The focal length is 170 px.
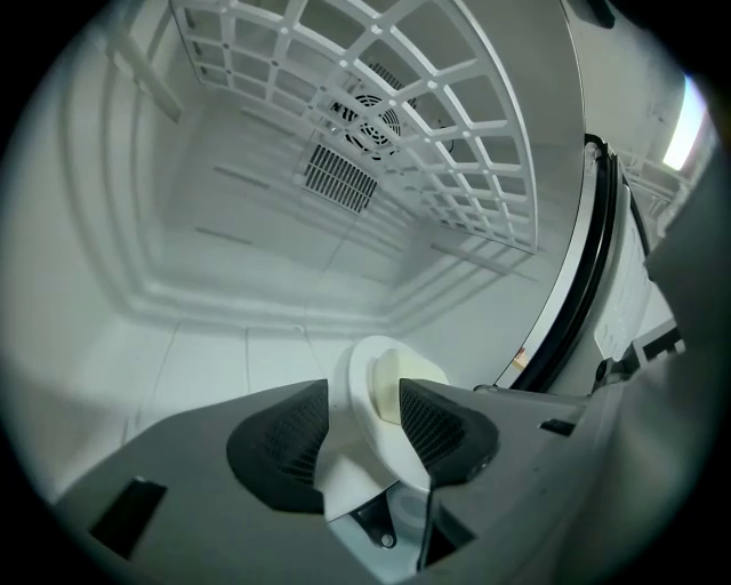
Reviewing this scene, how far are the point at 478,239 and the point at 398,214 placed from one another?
4.82 inches

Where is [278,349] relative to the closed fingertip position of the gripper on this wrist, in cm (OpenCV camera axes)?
(-9.0, -0.1, 3.8)

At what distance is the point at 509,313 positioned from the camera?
0.580 feet

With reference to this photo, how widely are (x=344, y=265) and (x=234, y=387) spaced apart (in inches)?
7.23

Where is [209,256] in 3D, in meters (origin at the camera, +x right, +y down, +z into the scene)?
(-0.157, -0.037, 0.137)

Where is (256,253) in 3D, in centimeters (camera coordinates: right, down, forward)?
(-11.7, -4.3, 16.4)

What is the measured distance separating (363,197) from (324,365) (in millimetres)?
201

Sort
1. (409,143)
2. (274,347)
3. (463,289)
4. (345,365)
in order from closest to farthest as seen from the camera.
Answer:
1. (409,143)
2. (274,347)
3. (345,365)
4. (463,289)

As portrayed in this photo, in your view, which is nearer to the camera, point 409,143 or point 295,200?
point 409,143

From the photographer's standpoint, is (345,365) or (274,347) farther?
(345,365)

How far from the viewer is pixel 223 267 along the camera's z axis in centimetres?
14.9

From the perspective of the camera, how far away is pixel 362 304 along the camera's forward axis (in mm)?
281

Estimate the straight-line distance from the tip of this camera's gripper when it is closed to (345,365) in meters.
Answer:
0.072

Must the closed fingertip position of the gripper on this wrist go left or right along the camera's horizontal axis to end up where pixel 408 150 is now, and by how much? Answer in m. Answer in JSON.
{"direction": "right", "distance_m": 0.025}

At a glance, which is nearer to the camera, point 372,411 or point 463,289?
point 372,411

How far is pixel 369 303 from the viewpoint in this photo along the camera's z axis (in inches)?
11.32

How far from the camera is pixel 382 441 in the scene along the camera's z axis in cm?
9.9

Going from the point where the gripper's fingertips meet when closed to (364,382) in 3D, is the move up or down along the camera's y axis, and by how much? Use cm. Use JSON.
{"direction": "down", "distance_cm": 2.5}

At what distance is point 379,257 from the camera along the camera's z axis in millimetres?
259

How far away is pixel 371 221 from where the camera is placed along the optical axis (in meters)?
0.225

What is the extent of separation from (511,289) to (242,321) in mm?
311

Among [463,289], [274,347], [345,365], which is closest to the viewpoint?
[274,347]

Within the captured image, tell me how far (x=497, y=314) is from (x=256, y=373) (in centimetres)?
26.5

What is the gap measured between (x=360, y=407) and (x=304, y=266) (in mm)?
162

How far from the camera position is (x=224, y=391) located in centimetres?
8.6

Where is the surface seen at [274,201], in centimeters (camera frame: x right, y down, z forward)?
(-9.4, -9.5, 15.3)

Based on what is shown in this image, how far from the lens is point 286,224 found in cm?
17.0
